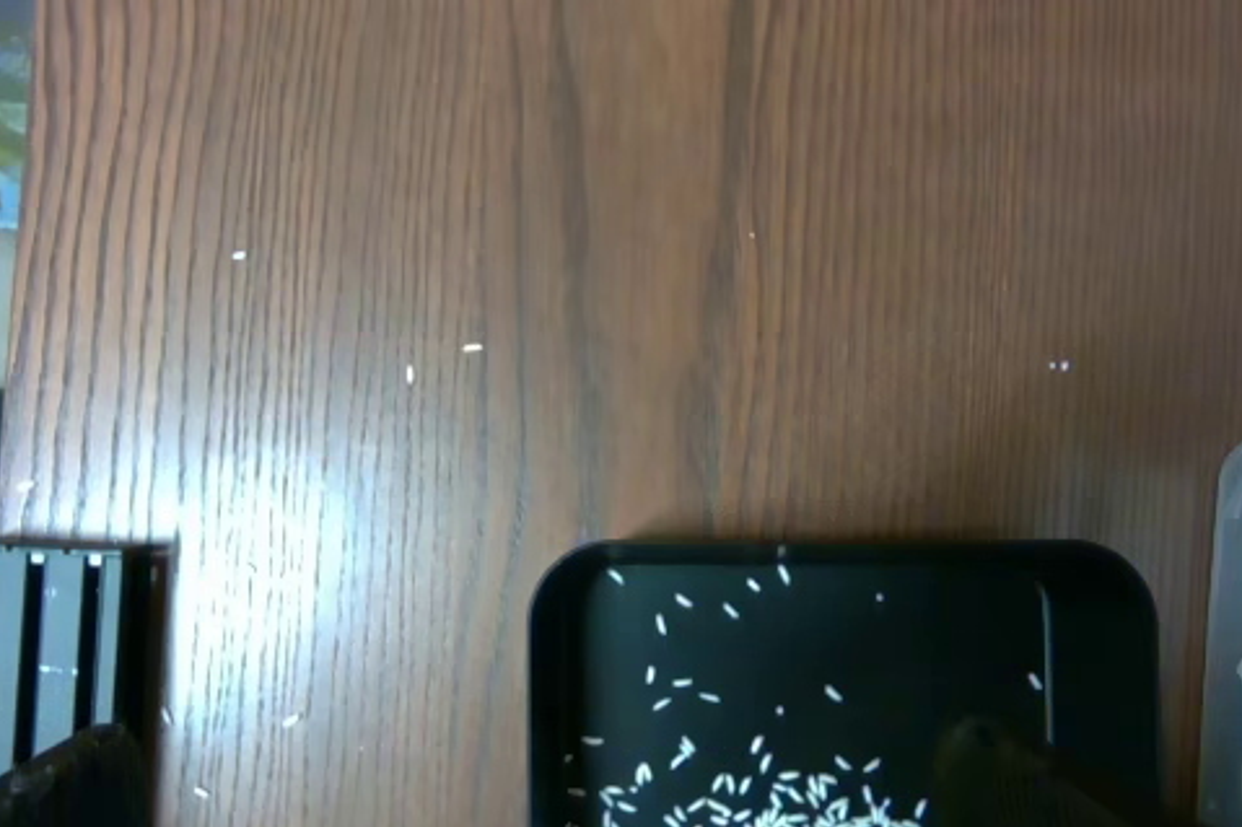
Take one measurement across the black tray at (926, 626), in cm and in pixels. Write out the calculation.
Actual span: about 18.9 cm
Edges: (530, 736), (1157, 736)
Apparent span = 1157 - 530 = 627 px
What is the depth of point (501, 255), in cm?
30.0
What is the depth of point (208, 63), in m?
0.306
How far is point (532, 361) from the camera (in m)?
0.298
